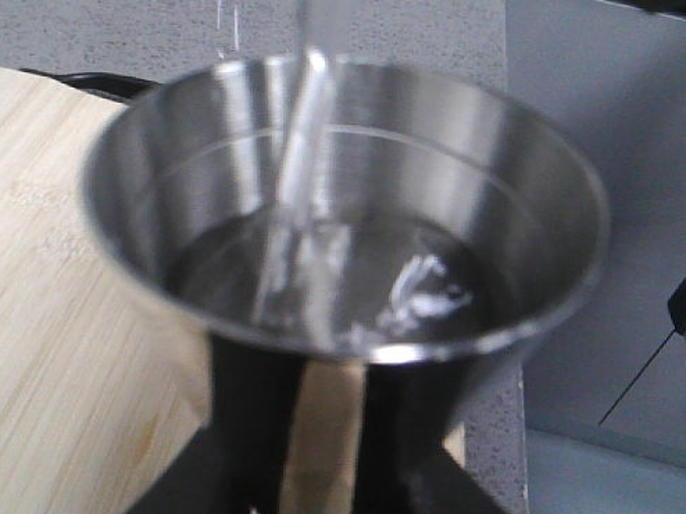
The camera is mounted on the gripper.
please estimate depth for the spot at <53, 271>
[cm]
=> approximately 20.9 centimetres
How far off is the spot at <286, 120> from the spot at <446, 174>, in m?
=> approximately 0.023 metres
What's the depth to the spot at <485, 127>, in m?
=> approximately 0.084 metres
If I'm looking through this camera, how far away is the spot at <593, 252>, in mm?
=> approximately 67 millimetres
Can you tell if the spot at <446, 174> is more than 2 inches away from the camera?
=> yes
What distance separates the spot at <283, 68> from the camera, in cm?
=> approximately 8.9 centimetres
